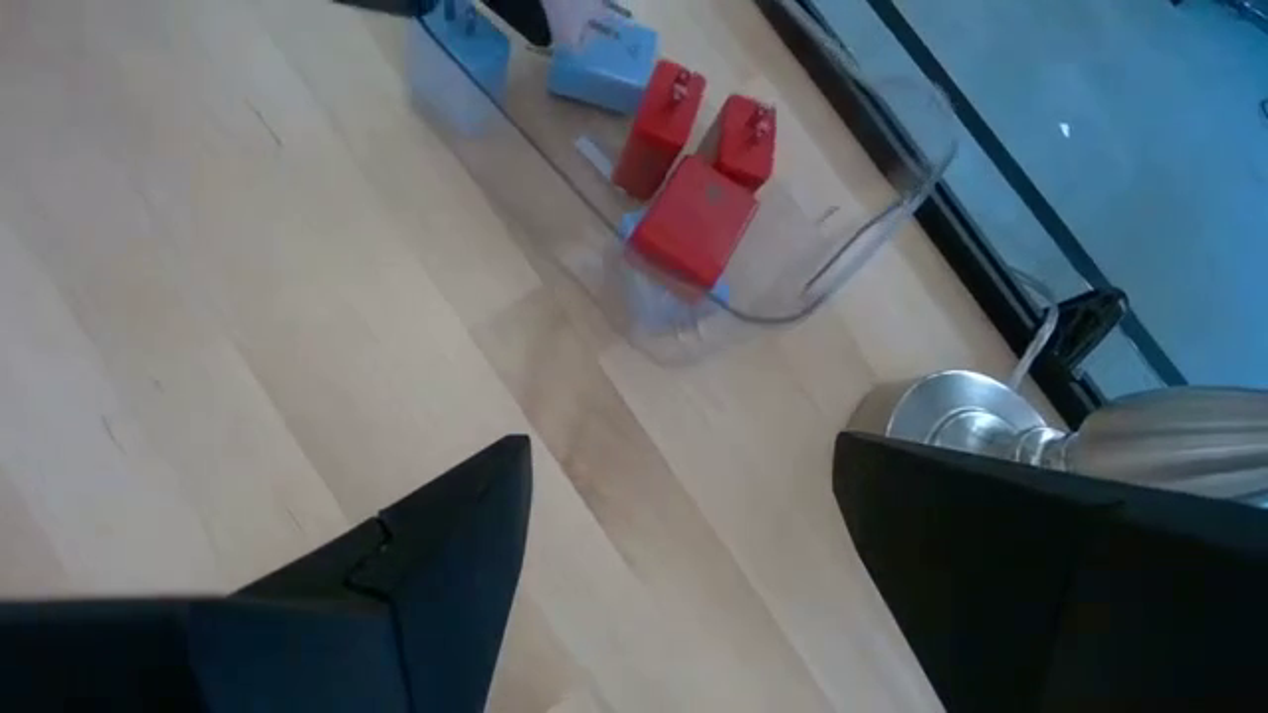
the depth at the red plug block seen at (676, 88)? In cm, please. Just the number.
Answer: 32.3
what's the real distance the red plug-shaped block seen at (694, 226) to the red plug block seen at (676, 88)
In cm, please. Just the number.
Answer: 7.4
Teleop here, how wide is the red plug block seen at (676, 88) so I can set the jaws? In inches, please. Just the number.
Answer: 1.1
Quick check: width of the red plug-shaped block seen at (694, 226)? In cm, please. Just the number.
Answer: 4.5
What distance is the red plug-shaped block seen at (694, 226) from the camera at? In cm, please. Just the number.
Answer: 31.0
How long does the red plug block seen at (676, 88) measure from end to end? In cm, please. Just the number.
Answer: 7.3
